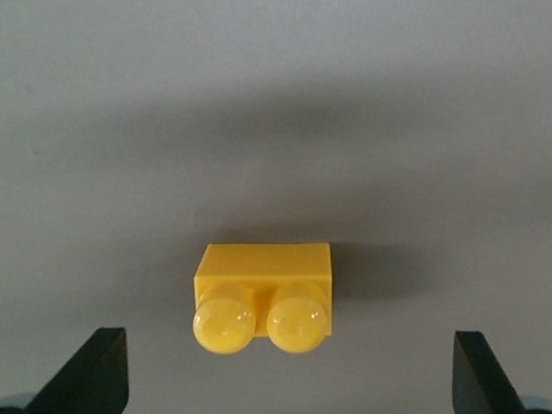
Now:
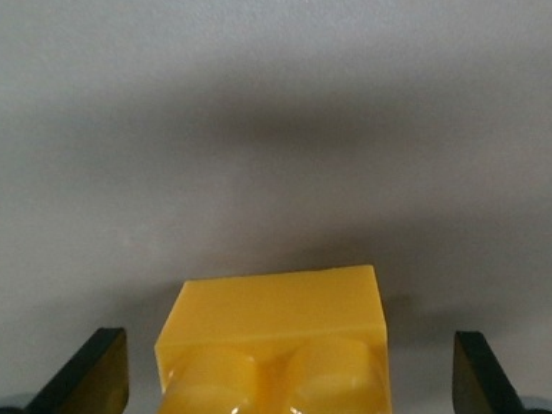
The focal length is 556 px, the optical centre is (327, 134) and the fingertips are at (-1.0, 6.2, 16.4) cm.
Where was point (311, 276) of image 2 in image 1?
[289, 246]
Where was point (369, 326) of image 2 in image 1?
[322, 276]
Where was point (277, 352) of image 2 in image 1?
[266, 287]
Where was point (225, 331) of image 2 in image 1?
[236, 273]
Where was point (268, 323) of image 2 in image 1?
[262, 270]
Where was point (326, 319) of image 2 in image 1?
[297, 270]
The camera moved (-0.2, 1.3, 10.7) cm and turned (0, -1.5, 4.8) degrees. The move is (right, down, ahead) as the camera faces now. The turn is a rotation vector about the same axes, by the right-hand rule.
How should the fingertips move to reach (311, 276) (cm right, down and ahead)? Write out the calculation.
Match in image 1: (289, 246)
Lens distortion: small
With the camera's turn undone = (289, 246) rotated by (0, 1.5, -4.8) degrees = (313, 248)
Disparity in y = 248 − 276 = -28 px
Pixels from centre = 248 − 134 = 114 px
Depth = (focal length × move down − pixels from centre × move ahead) ÷ disparity = (556 × 1.3 − 114 × 10.7) ÷ (-28) = (722.8 − 1219.8) ÷ (-28) = -497 ÷ (-28) = 17.8 cm
Right of the camera = (x − centre x) × depth ÷ focal length = (311 − 327) × 17.8 ÷ 556 = -0.5 cm
Down from the camera = (y − centre y) × depth ÷ focal length = (276 − 134) × 17.8 ÷ 556 = 4.5 cm
From the fingertips = (right, down, depth) − fingertips = (-0.5, 4.5, 17.8) − (-1.0, 6.2, 16.4) = (0.5, -1.7, 1.4) cm
Would the fingertips close on that exact spot? no
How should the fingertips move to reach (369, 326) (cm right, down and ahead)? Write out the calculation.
Match in image 1: (322, 276)
Lens distortion: small
With the camera's turn undone = (322, 276) rotated by (0, 1.5, -4.8) degrees = (348, 275)
Disparity in y = 275 − 326 = -51 px
Pixels from centre = 275 − 134 = 141 px
Depth = (focal length × move down − pixels from centre × move ahead) ÷ disparity = (556 × 1.3 − 141 × 10.7) ÷ (-51) = (722.8 − 1508.7) ÷ (-51) = -785.9 ÷ (-51) = 15.4 cm
Right of the camera = (x − centre x) × depth ÷ focal length = (369 − 327) × 15.4 ÷ 556 = 1.2 cm
Down from the camera = (y − centre y) × depth ÷ focal length = (326 − 134) × 15.4 ÷ 556 = 5.3 cm
From the fingertips = (right, down, depth) − fingertips = (1.2, 5.3, 15.4) − (-1.0, 6.2, 16.4) = (2.2, -0.9, -1.0) cm
Would the fingertips close on that exact spot? maybe
